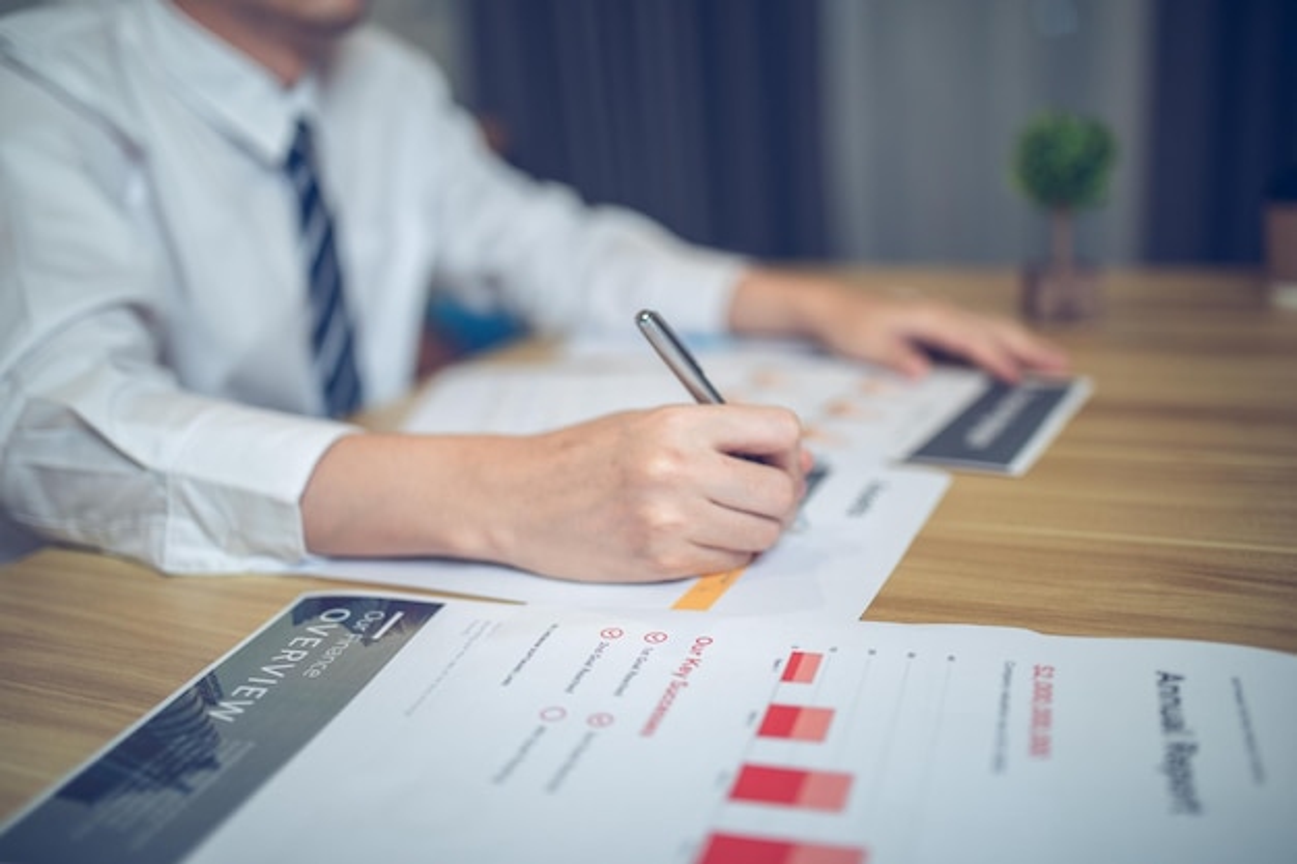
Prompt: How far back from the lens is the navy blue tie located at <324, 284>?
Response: 95.2 centimetres

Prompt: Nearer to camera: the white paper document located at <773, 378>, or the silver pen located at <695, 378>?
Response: the silver pen

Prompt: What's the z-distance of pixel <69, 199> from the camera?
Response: 79.1 centimetres

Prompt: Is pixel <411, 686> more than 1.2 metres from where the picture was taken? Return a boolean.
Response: false

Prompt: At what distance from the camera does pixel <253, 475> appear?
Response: 70.9 centimetres

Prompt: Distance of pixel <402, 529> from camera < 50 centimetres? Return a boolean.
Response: false

